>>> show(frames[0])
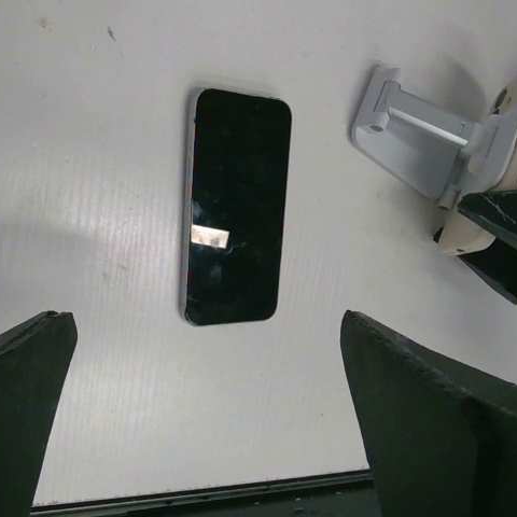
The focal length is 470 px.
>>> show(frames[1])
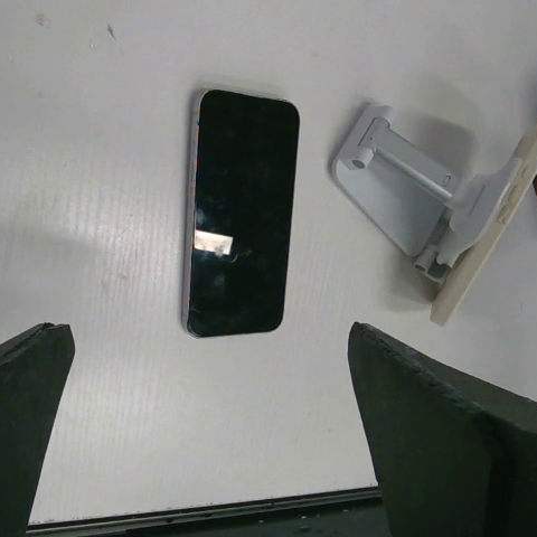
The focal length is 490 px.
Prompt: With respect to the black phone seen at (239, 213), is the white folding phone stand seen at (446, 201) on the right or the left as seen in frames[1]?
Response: right

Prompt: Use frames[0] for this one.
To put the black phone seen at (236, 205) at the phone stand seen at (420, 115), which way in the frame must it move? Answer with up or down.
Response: up

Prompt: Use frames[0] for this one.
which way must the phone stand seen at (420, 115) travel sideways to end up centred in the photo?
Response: left

